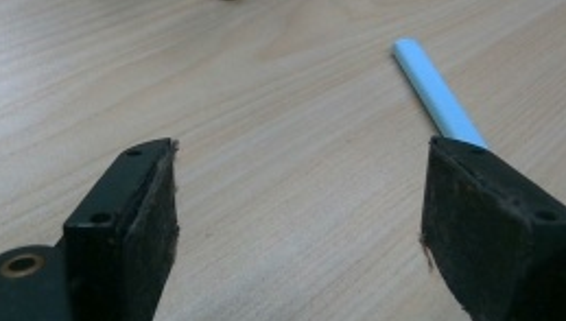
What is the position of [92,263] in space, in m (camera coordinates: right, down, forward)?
(-0.027, 0.015, 0.067)

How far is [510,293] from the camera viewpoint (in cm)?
7.3

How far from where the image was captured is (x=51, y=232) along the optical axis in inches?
5.31

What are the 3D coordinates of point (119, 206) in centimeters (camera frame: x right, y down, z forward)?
(-2.5, 0.7, 7.2)

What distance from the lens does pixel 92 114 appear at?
16.7 cm

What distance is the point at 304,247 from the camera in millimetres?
143

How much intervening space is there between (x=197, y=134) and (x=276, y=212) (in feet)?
0.138

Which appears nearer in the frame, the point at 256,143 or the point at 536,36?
the point at 256,143

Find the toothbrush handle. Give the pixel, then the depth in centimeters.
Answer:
(435, 92), 18.8 centimeters

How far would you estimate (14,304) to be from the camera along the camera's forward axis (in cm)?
5.8

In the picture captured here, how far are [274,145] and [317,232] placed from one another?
0.037 m

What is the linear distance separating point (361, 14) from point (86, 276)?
0.202m

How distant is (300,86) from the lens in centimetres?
19.3

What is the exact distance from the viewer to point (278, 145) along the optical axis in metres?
0.169

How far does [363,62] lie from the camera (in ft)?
0.685

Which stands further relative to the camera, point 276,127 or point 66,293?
point 276,127

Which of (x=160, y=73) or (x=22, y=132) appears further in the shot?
(x=160, y=73)

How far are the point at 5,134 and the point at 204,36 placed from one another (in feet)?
0.298
